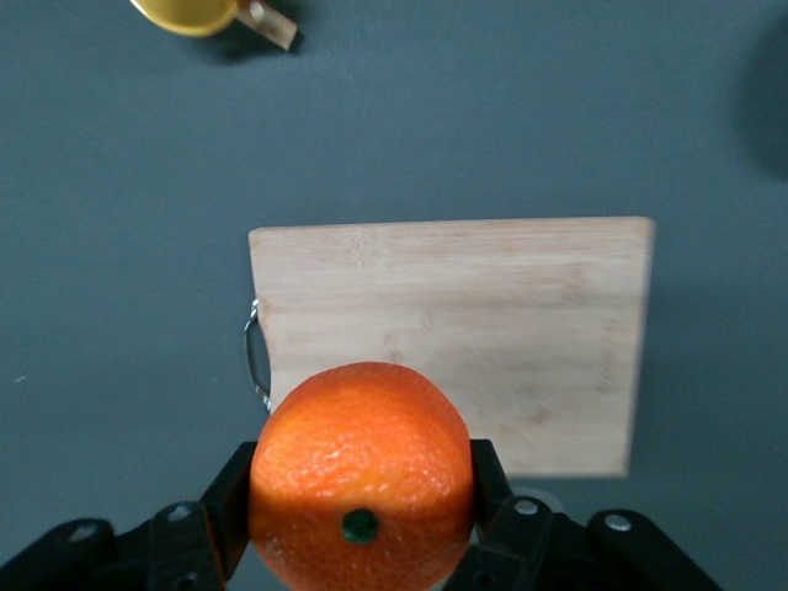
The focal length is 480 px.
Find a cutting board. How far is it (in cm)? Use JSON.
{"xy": [518, 313], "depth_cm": 40.3}
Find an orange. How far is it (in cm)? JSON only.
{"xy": [362, 477], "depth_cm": 11.5}
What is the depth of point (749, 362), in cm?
41.4
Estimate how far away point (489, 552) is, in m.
0.090
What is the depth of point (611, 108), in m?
0.368
